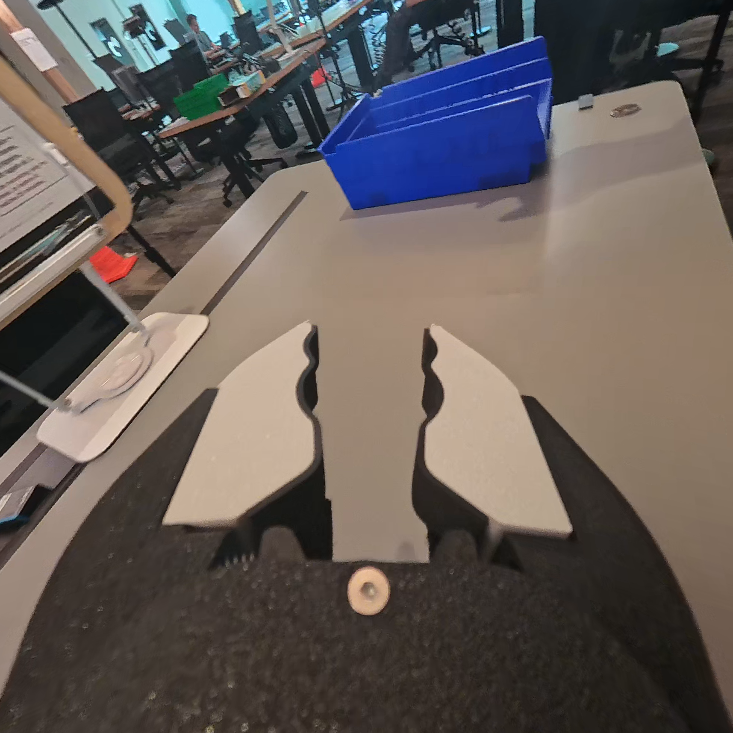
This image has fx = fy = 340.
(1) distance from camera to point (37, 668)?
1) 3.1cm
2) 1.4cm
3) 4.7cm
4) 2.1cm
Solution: 3)
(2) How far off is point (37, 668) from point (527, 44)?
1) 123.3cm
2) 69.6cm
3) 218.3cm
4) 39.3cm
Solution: 2)
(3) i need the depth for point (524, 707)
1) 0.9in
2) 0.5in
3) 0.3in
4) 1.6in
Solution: 4)
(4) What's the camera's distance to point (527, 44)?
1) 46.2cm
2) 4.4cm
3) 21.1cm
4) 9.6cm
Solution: 1)
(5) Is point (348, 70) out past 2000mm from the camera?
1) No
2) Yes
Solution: 2)
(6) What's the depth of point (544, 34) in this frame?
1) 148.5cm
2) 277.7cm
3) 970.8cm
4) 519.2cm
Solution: 1)
